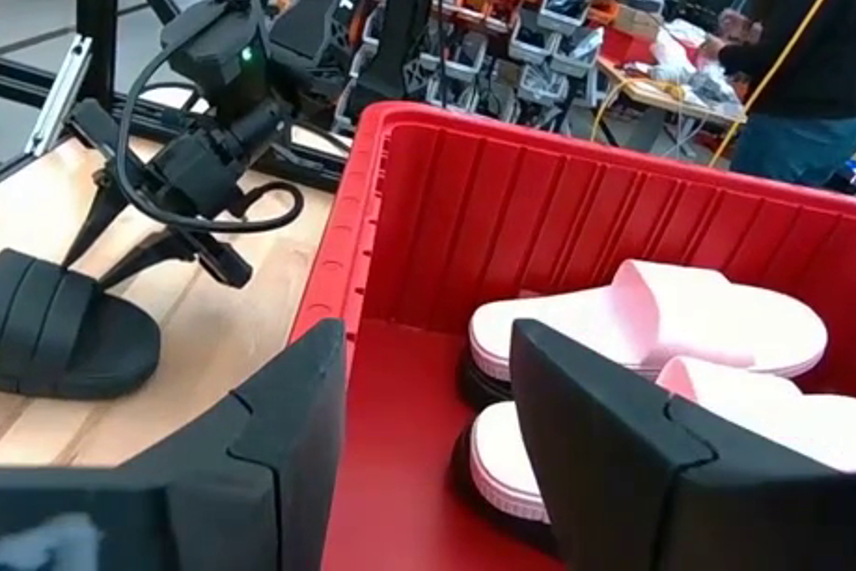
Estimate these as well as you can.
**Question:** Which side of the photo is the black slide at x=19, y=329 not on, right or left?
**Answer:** right

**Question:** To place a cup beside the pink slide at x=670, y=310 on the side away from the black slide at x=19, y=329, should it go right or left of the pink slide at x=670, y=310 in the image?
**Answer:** right

